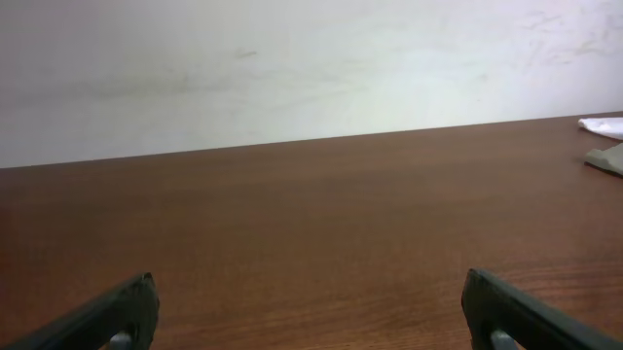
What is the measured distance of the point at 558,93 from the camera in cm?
65.5

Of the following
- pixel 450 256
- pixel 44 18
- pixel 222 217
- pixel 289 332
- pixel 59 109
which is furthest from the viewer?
pixel 59 109

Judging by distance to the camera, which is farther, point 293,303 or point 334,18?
point 334,18

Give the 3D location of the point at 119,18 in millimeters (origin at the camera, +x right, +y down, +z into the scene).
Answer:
(-309, -251, 500)

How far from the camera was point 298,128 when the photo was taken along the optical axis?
0.62 m

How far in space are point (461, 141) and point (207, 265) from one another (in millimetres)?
491

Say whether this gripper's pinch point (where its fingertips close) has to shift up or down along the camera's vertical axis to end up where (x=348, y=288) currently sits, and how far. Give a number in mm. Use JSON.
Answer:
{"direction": "down", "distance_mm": 76}

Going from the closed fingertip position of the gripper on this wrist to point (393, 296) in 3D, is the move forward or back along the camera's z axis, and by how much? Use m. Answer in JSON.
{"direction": "forward", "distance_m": 0.200}

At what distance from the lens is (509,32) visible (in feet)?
1.92

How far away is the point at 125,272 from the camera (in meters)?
0.34

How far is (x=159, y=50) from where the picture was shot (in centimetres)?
52.7

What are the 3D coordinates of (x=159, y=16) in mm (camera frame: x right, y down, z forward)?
(-247, -258, 505)

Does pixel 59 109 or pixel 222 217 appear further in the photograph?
pixel 59 109

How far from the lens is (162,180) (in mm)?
516

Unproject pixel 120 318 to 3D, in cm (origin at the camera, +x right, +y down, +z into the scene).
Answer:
(-4.8, 3.5, 7.7)

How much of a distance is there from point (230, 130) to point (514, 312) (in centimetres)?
58.4

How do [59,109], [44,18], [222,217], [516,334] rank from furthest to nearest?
[59,109] → [44,18] → [222,217] → [516,334]

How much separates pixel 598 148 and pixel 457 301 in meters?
0.47

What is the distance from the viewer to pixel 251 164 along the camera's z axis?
546 millimetres

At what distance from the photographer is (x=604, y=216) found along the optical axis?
1.249 feet

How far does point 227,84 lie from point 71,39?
25.0cm

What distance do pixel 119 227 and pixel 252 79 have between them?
0.32m

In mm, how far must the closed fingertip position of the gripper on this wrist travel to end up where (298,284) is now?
231

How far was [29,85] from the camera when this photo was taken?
526 millimetres

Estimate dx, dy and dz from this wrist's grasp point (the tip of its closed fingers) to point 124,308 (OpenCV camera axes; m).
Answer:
(-0.047, 0.000, -0.016)

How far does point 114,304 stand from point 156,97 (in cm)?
56.5
